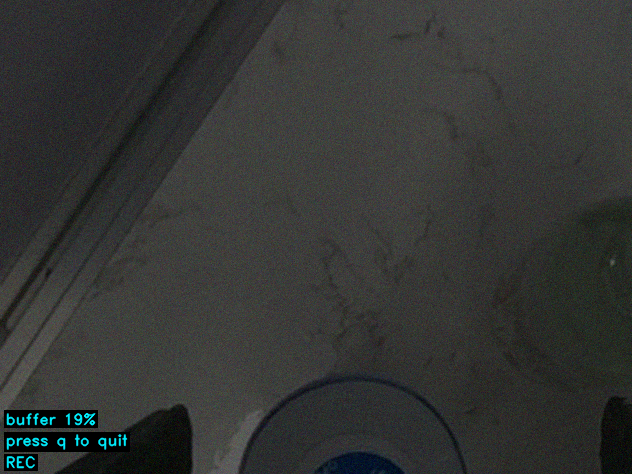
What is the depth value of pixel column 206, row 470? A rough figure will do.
377 mm

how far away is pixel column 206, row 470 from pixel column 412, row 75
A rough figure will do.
206 mm

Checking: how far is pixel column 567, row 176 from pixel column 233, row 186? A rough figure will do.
156 mm

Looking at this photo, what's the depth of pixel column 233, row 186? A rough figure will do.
403 mm

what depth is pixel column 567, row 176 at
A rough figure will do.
400 mm

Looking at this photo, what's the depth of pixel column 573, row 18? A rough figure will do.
416 mm

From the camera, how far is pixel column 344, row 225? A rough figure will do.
398 mm

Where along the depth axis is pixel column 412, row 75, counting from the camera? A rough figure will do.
412 mm

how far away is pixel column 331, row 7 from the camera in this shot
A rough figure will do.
421 mm

